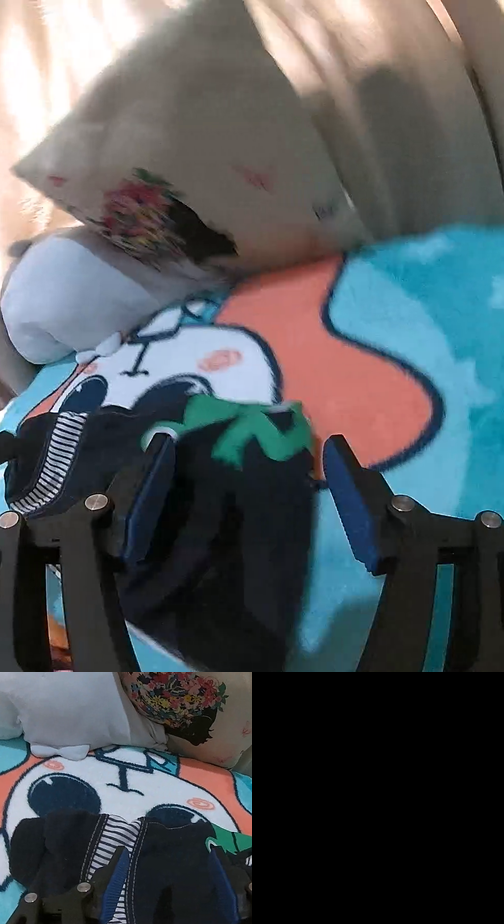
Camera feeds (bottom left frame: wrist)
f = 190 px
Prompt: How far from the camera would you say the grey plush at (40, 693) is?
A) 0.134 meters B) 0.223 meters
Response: B

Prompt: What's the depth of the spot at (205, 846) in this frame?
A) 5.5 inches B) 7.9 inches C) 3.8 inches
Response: B

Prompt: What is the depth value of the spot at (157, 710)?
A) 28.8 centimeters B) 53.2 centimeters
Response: A

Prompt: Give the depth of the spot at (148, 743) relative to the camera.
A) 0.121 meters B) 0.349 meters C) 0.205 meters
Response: B

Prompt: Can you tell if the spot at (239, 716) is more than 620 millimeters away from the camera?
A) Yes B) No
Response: B

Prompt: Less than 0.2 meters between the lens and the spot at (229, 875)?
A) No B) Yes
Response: B

